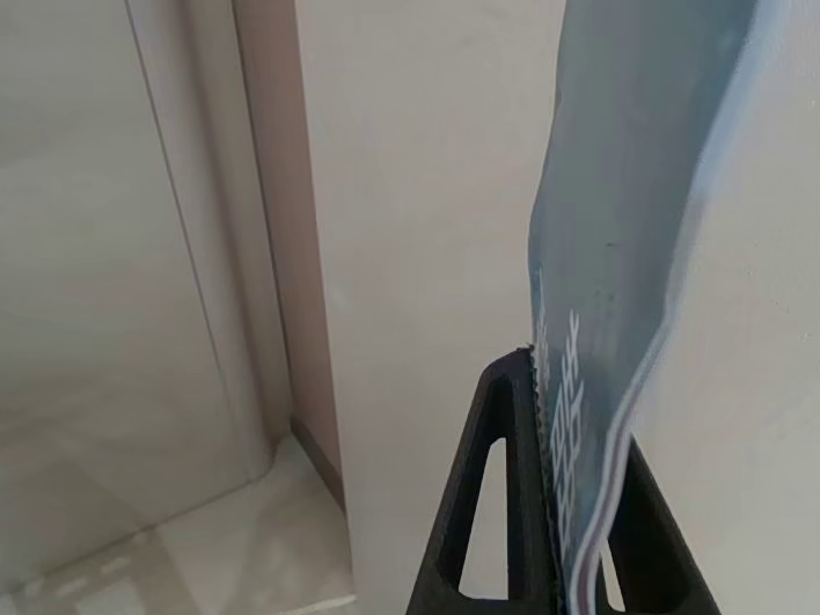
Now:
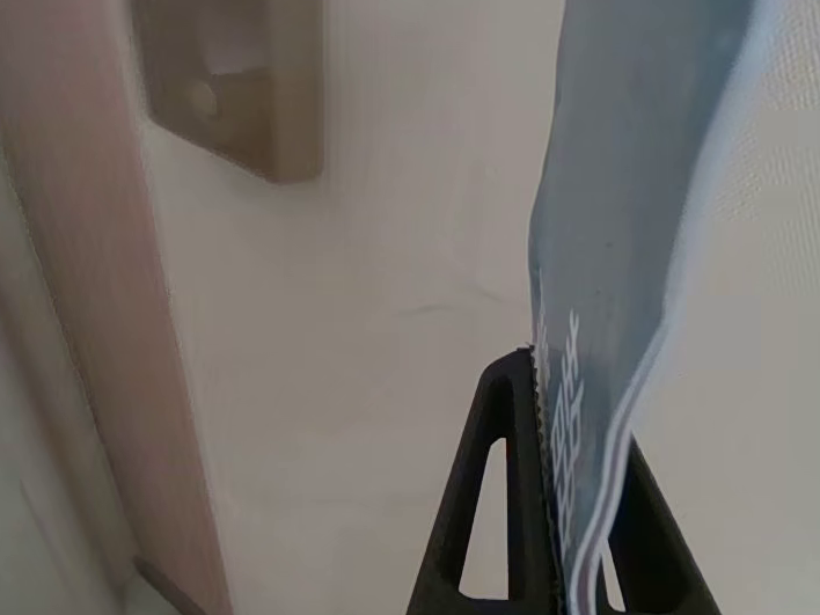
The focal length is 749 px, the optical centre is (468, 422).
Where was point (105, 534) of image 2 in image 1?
[266, 378]
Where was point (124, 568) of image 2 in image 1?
[278, 417]
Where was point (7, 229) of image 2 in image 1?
[222, 77]
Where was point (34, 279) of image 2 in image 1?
[237, 126]
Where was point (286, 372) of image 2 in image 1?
[364, 128]
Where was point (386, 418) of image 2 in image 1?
[421, 151]
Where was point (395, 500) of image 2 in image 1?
[428, 242]
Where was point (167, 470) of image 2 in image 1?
[314, 310]
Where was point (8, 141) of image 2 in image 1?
out of view
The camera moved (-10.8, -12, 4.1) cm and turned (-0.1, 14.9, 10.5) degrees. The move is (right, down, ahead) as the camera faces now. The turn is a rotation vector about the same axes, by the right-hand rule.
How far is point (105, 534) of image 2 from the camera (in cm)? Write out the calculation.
Same point in image 1: (266, 378)
Lens distortion: small
With the camera's turn undone = (266, 378) rotated by (0.1, -14.9, -10.5) degrees = (31, 433)
Disparity in y = 433 - 534 = -101 px
Pixels from centre = 433 - 422 = 11 px
Depth = (focal length * move down - pixels from centre * move ahead) / disparity = (749 * (-12) - 11 * 4.1) / (-101) = (-8988 - 45.1) / (-101) = -9033.1 / (-101) = 89.4 cm
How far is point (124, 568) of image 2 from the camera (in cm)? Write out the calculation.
Same point in image 1: (278, 417)
Lens distortion: small
With the camera's turn undone = (278, 417) rotated by (0.1, -14.9, -10.5) degrees = (54, 473)
Disparity in y = 473 - 568 = -95 px
Pixels from centre = 473 - 422 = 51 px
Depth = (focal length * move down - pixels from centre * move ahead) / disparity = (749 * (-12) - 51 * 4.1) / (-95) = (-8988 - 209.1) / (-95) = -9197.1 / (-95) = 96.8 cm
